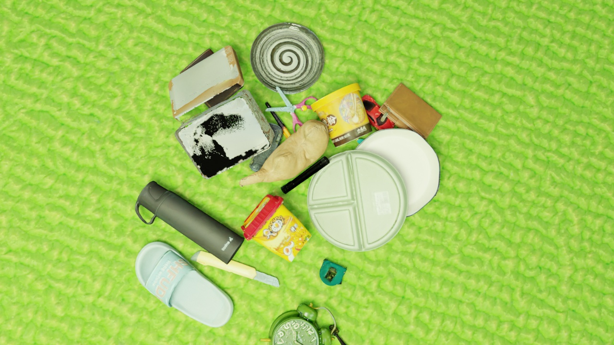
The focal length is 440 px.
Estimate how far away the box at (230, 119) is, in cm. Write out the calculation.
Opposite edges: (190, 64), (239, 163)
Physical span parallel to the image plane ≈ 24.2 cm
Span in pixels = √((239 - 190)² + (163 - 64)²) = 110 px
Distance = focal length × physical span / span in pixels = 440 × 24.2 / 110 = 96.8 cm
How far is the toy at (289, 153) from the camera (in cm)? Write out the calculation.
Opposite edges: (242, 186), (318, 120)
Physical span parallel to the image plane ≈ 21.9 cm
Span in pixels = √((318 - 242)² + (186 - 120)²) = 101 px
Distance = focal length × physical span / span in pixels = 440 × 21.9 / 101 = 95.4 cm
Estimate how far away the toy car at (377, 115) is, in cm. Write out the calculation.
Opposite edges: (363, 95), (390, 128)
Physical span parallel to the image plane ≈ 10.1 cm
Span in pixels = √((390 - 363)² + (128 - 95)²) = 43 px
Distance = focal length × physical span / span in pixels = 440 × 10.1 / 43 = 103.3 cm
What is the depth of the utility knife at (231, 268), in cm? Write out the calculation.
Opposite edges: (193, 255), (279, 281)
Physical span parallel to the image plane ≈ 20.2 cm
Span in pixels = √((279 - 193)² + (281 - 255)²) = 90 px
Distance = focal length × physical span / span in pixels = 440 × 20.2 / 90 = 98.8 cm
